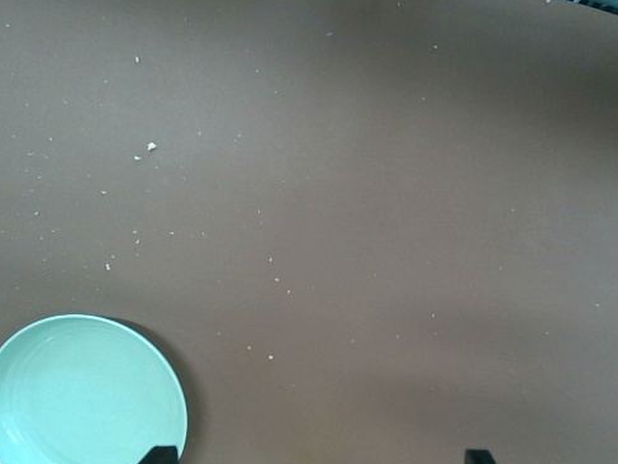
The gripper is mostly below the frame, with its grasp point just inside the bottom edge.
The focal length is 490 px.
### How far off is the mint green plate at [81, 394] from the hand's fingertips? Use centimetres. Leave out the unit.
42.0

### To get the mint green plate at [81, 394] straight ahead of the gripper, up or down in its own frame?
down

